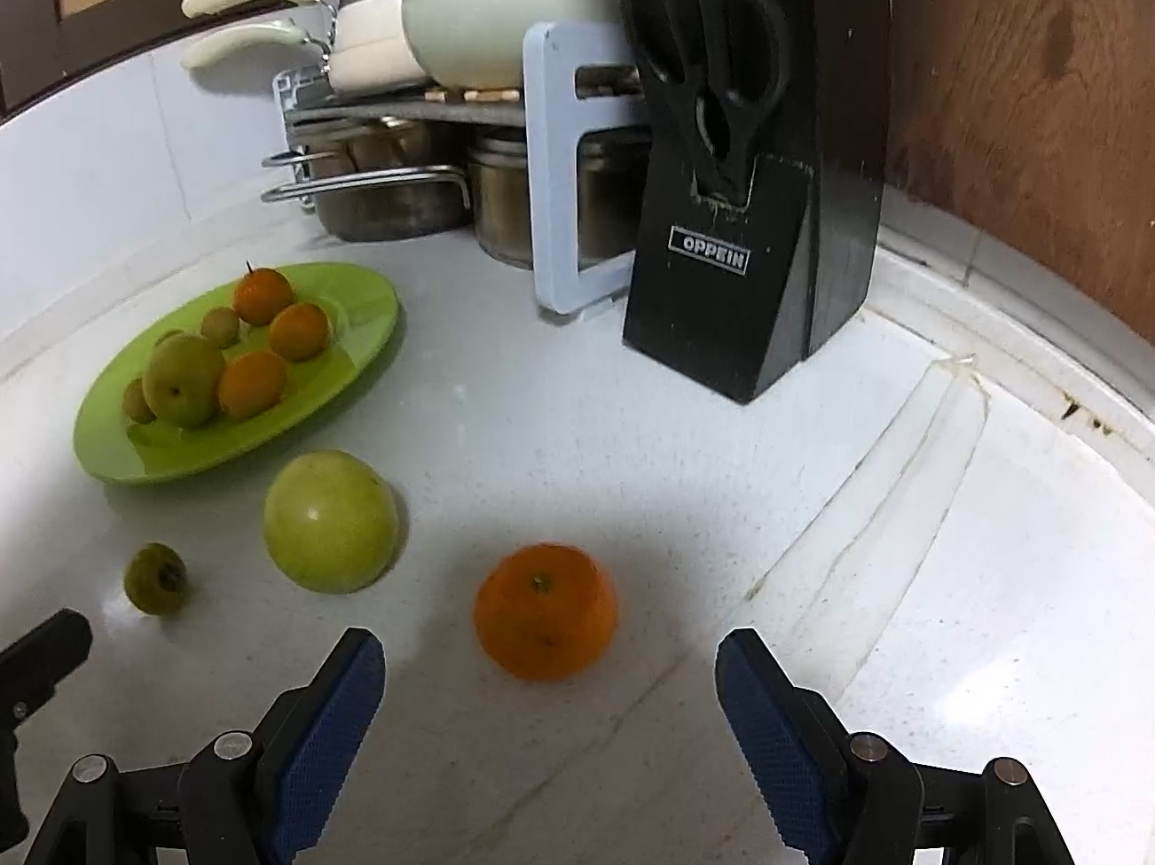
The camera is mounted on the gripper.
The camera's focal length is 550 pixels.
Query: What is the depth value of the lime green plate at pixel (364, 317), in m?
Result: 0.298 metres
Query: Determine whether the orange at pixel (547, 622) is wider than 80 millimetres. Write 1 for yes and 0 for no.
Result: 0
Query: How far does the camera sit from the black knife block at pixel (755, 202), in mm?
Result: 197 millimetres
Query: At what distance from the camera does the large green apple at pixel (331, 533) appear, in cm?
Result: 16.5 centimetres
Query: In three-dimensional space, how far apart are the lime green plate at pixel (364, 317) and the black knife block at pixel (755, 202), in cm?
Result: 22.0 centimetres
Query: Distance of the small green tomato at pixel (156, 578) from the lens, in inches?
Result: 6.6 inches
